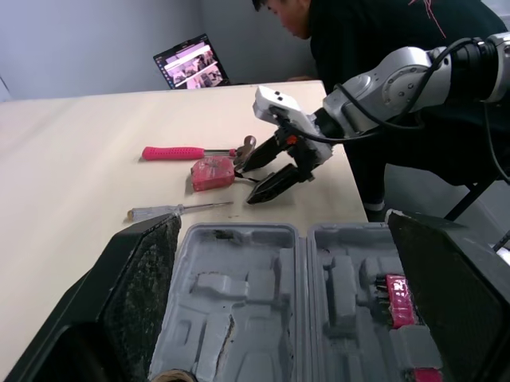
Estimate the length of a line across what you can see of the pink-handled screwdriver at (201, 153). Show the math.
Physical span ~ 14.4 cm
Endpoints: (143, 153), (236, 153)
Span in pixels = 236 - 143 = 93 px
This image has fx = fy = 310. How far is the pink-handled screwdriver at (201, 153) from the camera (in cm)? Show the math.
Depth = focal length * physical span / span in pixels = 310 * 14.4 / 93 = 48.0 cm
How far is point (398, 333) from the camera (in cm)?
23.5
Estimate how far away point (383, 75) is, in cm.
31.3
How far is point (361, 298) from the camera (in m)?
0.266
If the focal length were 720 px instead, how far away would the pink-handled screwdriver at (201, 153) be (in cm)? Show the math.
Depth = focal length * physical span / span in pixels = 720 * 14.4 / 93 = 111.5 cm
